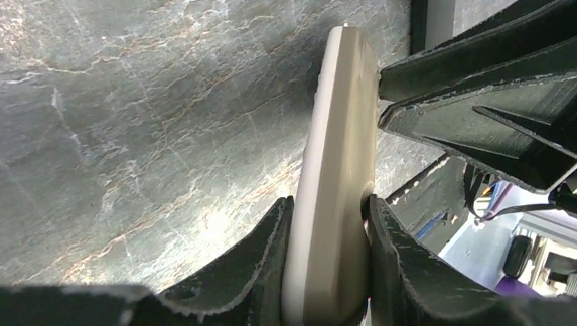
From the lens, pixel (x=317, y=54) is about 0.194m away.
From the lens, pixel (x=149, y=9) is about 0.130m away.
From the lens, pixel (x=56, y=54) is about 0.117m away.
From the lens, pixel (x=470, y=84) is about 0.158m away.
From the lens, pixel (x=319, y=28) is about 0.189m away.
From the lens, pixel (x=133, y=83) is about 0.134m away.
